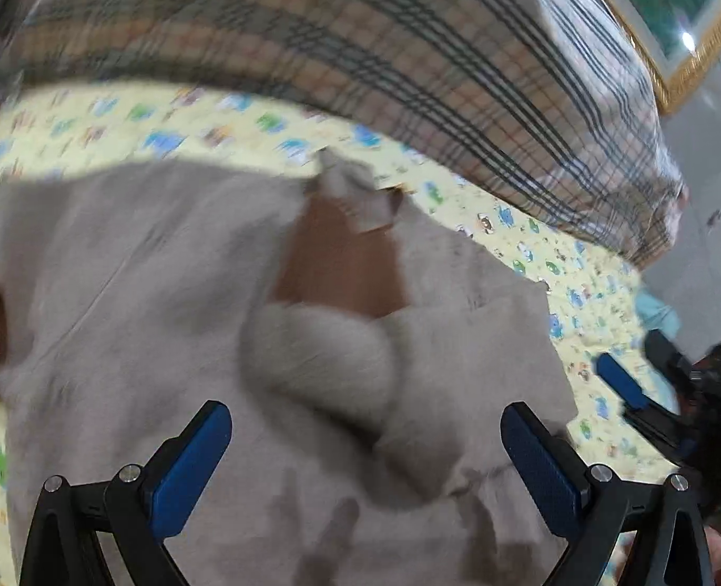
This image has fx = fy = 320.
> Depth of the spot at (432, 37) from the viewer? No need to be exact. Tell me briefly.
Somewhere near 247 millimetres.
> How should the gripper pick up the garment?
Pinch a raised fold of the fabric and lift slowly so the sheet underneath isn't caught.
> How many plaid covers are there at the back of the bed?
There is one plaid cover.
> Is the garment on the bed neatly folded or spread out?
mostly spread out, part folded over
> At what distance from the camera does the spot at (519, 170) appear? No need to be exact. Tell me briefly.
Roughly 387 millimetres from the viewpoint.
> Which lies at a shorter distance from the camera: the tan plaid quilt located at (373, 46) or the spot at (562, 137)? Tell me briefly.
The nearer one is the tan plaid quilt located at (373, 46).
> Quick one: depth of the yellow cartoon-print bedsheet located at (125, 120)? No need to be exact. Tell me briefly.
204 millimetres from the camera.
